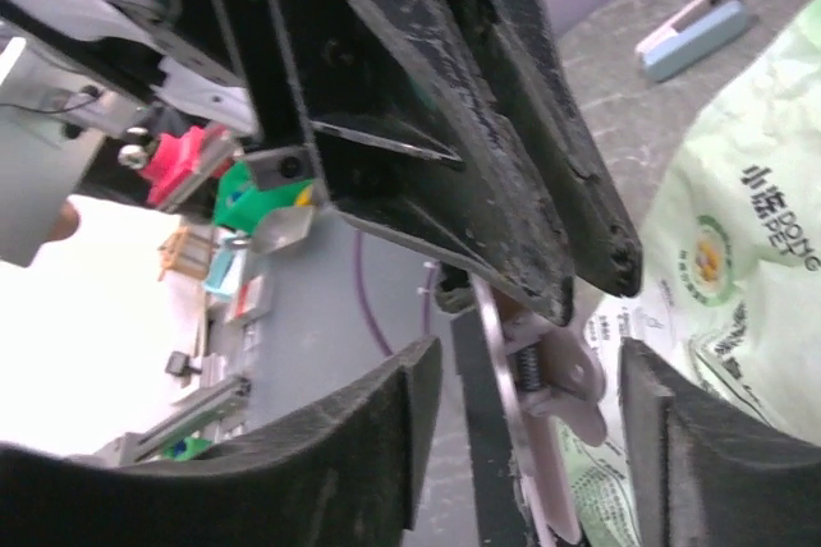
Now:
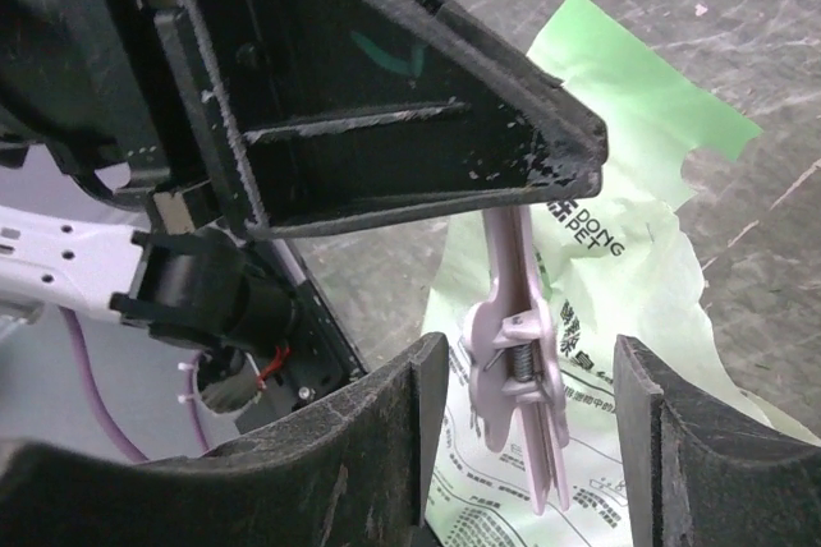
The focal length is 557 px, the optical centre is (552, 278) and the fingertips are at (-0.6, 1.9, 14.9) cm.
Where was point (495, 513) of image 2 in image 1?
[617, 482]
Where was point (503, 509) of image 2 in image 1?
[625, 482]
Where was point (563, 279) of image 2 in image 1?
[747, 279]
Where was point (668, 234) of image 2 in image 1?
out of view
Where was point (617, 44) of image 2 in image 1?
out of view
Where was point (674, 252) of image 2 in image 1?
out of view
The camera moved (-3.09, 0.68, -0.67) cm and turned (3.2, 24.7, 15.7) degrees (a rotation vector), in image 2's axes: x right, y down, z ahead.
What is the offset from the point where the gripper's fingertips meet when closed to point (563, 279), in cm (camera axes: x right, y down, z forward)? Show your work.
Same point in image 1: (747, 279)
Lens distortion: small
With the camera's turn undone = (747, 279) rotated by (-3.2, -24.7, -15.7) degrees = (500, 291)
Shift in x = 500 - 563 = -63 px
Pixels from centre = 500 - 552 = -52 px
Depth = (focal length · move right - pixels from centre · move ahead) / shift = (557 · (-3.09) - (-52) · (-0.67)) / (-63) = (-1721.13 - 34.84) / (-63) = -1755.97 / (-63) = 27.9 cm
Right of the camera = (x - centre x) · depth / focal length = (563 - 552) · 27.9 / 557 = 0.6 cm
Down from the camera = (y - centre y) · depth / focal length = (279 - 278) · 27.9 / 557 = 0.1 cm
Offset = (right, down, depth) - fingertips = (0.6, 0.1, 27.9) - (-0.6, 1.9, 14.9) = (1.2, -1.8, 13.0) cm
Between the fingers? no
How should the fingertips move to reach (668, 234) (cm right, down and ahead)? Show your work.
Same point in image 1: out of view, so can't triangulate
Estimated depth ≈ 25.5 cm
Right of the camera = (x - centre x) · depth / focal length = (668 - 552) · 25.5 / 557 = 5.3 cm
Down from the camera = (y - centre y) · depth / focal length = (234 - 278) · 25.5 / 557 = -2.0 cm
Offset = (right, down, depth) - fingertips = (5.3, -2.0, 25.5) - (-0.6, 1.9, 14.9) = (5.9, -3.9, 10.6) cm
Between the fingers? no
